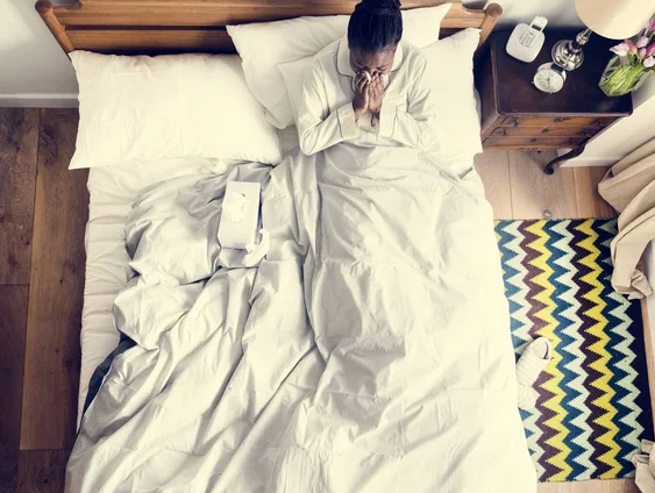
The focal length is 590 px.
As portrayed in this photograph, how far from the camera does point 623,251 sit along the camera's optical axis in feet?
6.76

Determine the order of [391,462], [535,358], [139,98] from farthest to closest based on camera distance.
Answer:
[535,358], [139,98], [391,462]

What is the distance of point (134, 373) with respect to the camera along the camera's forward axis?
1456mm

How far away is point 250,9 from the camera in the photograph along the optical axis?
167 centimetres

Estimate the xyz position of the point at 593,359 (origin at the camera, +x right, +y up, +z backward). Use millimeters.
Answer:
(946, -403, -2070)

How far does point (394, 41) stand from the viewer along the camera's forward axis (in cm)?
139

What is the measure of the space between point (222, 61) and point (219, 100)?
0.14 metres

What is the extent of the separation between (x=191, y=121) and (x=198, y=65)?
0.58 feet

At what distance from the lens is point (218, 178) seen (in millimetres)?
1702

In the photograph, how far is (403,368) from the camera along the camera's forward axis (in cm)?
141

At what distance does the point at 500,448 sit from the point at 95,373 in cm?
104

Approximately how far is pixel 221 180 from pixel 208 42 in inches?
17.1

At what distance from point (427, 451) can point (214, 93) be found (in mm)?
1113

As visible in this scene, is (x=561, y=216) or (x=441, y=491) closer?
(x=441, y=491)

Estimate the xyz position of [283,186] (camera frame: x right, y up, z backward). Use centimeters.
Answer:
(-12, 17, -164)

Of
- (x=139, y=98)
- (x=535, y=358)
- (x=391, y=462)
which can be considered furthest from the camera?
(x=535, y=358)

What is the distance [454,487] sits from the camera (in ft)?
4.44

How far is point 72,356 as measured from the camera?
1952mm

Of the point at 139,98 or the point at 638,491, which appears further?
the point at 638,491

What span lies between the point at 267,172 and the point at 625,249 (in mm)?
1292

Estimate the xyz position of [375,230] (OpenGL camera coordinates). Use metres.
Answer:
(0.13, 0.04, -1.54)

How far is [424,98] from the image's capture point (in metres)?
1.67

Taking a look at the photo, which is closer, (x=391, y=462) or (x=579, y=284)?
(x=391, y=462)
